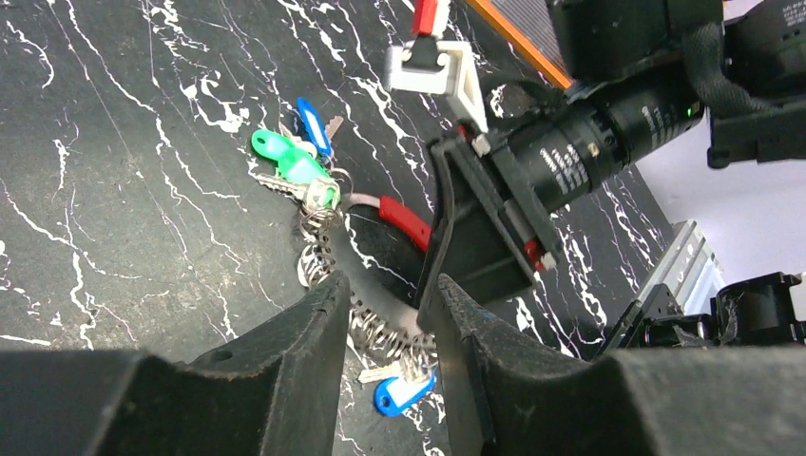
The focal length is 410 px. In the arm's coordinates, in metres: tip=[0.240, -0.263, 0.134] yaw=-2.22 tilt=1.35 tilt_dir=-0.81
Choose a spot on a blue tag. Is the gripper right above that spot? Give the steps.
Blue tag: at (398, 393)
Spot straight below the gripper: (277, 331)
Offset right in the picture ≈ 0.083 m
Offset up in the picture ≈ -0.033 m
Picture right, in the arm's axes = (cos(yaw), sin(yaw)) = (cos(-2.22), sin(-2.22)) = (-0.605, -0.797)
Picture up, in the arm's axes = (-sin(yaw), cos(yaw)) = (0.797, -0.605)
Move = offset right × picture right + offset up × picture up = 0.083 × (-0.605, -0.797) + (-0.033) × (0.797, -0.605) = (-0.077, -0.046) m
New position = tip + move = (0.240, -0.263) + (-0.077, -0.046) = (0.163, -0.309) m
Length of the move = √((-0.077)² + (-0.046)²) = 0.090 m
Lined up (within 0.02 m)? 0.090 ≥ 0.02, so no
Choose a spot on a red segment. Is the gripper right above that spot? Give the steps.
Red segment: at (421, 28)
Spot straight below the gripper: (277, 331)
Offset right in the picture ≈ 0.018 m
Offset up in the picture ≈ 0.139 m
Picture right, in the arm's axes = (cos(yaw), sin(yaw)) = (cos(-2.22), sin(-2.22)) = (-0.605, -0.797)
Picture up, in the arm's axes = (-sin(yaw), cos(yaw)) = (0.797, -0.605)
Move = offset right × picture right + offset up × picture up = 0.018 × (-0.605, -0.797) + 0.139 × (0.797, -0.605) = (0.100, -0.098) m
New position = tip + move = (0.240, -0.263) + (0.100, -0.098) = (0.340, -0.361) m
Length of the move = √(0.100² + (-0.098)²) = 0.140 m
Lined up (within 0.02 m)? 0.140 ≥ 0.02, so no
